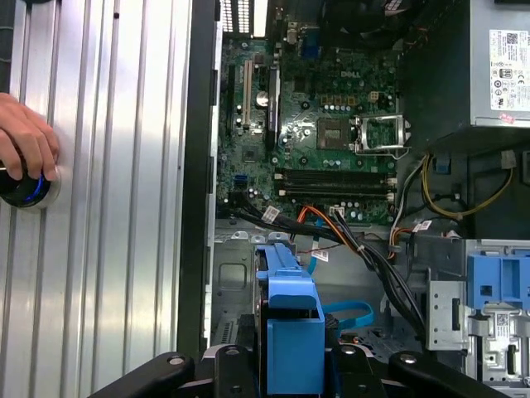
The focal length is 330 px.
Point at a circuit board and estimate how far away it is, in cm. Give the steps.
Location: (339, 86)
Edges: (303, 203), (312, 59)
Size in pixels = √((312 − 303)² + (203 − 59)²) = 144 px
Physical size ≈ 19.8 cm
Distance from the camera = focal length × physical size / size in pixels = 330 × 19.8 / 144 = 45.4 cm
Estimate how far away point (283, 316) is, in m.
0.126
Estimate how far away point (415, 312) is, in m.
0.329
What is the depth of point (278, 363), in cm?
11.9
